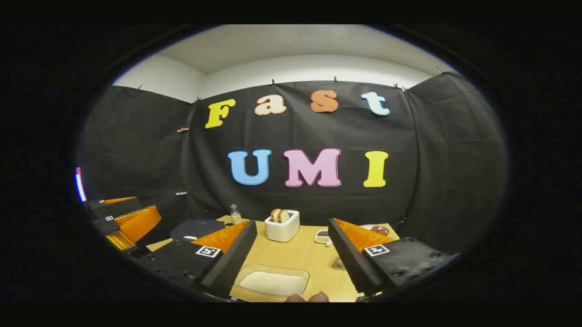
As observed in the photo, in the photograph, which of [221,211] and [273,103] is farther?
[221,211]

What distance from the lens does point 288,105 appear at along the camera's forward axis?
78.2 cm

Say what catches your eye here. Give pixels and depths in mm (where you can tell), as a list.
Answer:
- rice tray [274,281]
- counter [305,254]: 550 mm

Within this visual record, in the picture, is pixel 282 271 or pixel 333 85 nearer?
pixel 282 271

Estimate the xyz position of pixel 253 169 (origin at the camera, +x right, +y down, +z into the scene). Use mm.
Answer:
(-254, -40, 903)

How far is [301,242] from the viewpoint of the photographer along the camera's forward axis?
65.7 cm

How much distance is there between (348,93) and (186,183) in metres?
1.43

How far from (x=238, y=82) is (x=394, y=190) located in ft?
5.16

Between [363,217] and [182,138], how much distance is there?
156.2cm

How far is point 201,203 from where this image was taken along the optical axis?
93.6 centimetres

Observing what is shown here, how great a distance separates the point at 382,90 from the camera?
60.6 centimetres

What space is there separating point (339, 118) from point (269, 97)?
49.6 centimetres

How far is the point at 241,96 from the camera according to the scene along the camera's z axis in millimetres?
829

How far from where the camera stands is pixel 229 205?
985 mm

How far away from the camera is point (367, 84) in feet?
2.08

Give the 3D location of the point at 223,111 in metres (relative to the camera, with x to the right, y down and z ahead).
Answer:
(-0.538, -0.567, 0.863)

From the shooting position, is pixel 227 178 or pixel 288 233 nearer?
pixel 288 233

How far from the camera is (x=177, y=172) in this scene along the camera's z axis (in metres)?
0.82
